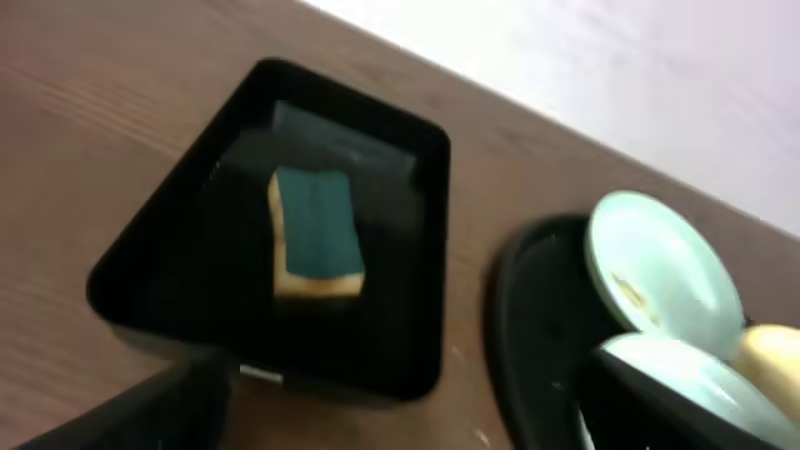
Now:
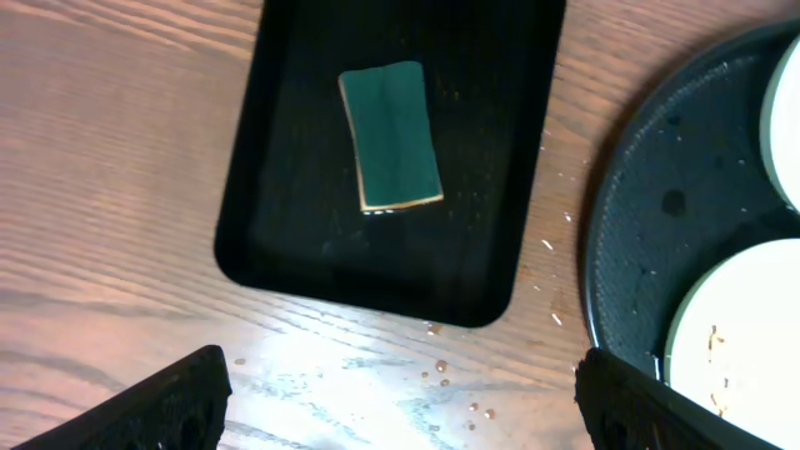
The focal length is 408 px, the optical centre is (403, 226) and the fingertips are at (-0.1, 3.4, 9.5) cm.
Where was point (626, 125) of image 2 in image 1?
[499, 273]
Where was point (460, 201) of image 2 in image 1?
[374, 307]
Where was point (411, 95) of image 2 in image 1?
[338, 195]
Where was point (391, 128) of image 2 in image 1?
[319, 213]
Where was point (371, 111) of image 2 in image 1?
[302, 198]
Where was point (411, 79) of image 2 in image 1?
[339, 184]
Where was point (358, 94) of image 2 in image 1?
[290, 185]
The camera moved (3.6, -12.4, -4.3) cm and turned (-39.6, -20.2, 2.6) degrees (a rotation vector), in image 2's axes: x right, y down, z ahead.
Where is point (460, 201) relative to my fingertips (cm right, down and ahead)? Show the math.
Match in image 1: (374, 307)
Lens distortion: small
Corrected for the turn = (374, 307) rotated by (39.6, 20.2, -2.6) degrees = (530, -3)
Shift in y = -3 - 201 = -204 px
Pixels from centre = -3 - 226 = -229 px
Depth = (focal length × move down - pixels from centre × move ahead) / shift = (408 × (-12.4) - (-229) × (-4.3)) / (-204) = (-5059.2 - 984.7) / (-204) = -6043.9 / (-204) = 29.6 cm
Right of the camera = (x - centre x) × depth / focal length = (460 - 403) × 29.6 / 408 = 4.1 cm
Down from the camera = (y - centre y) × depth / focal length = (201 - 226) × 29.6 / 408 = -1.8 cm
Offset = (right, down, depth) - fingertips = (4.1, -1.8, 29.6) - (-0.1, 3.4, 9.5) = (4.2, -5.2, 20.1) cm
Would closing now pinch that exact spot? no
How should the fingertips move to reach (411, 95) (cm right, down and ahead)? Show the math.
Match in image 1: (338, 195)
Lens distortion: small
Corrected for the turn = (338, 195) rotated by (39.6, 20.2, -2.6) degrees = (483, -172)
Shift in y = -172 - 95 = -267 px
Pixels from centre = -172 - 226 = -398 px
Depth = (focal length × move down - pixels from centre × move ahead) / shift = (408 × (-12.4) - (-398) × (-4.3)) / (-267) = (-5059.2 - 1711.4) / (-267) = -6770.6 / (-267) = 25.4 cm
Right of the camera = (x - centre x) × depth / focal length = (411 - 403) × 25.4 / 408 = 0.5 cm
Down from the camera = (y - centre y) × depth / focal length = (95 - 226) × 25.4 / 408 = -8.2 cm
Offset = (right, down, depth) - fingertips = (0.5, -8.2, 25.4) - (-0.1, 3.4, 9.5) = (0.6, -11.6, 15.9) cm
Would closing now pinch that exact spot? no
